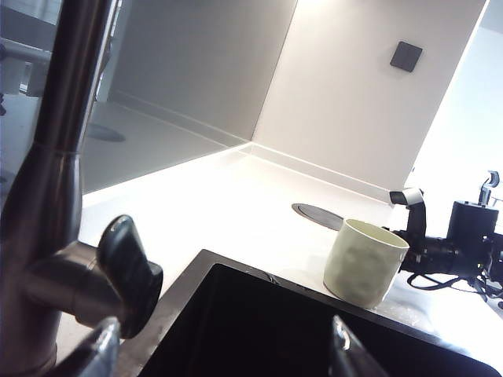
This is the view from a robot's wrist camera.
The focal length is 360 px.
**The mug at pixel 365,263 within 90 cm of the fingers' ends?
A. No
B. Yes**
B.

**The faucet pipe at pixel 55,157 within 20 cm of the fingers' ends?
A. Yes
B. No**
A.

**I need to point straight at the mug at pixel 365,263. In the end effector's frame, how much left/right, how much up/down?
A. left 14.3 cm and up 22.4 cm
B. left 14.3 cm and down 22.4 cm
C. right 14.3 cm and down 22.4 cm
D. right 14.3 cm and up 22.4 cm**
C.

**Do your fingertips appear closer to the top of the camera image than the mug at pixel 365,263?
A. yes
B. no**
B.

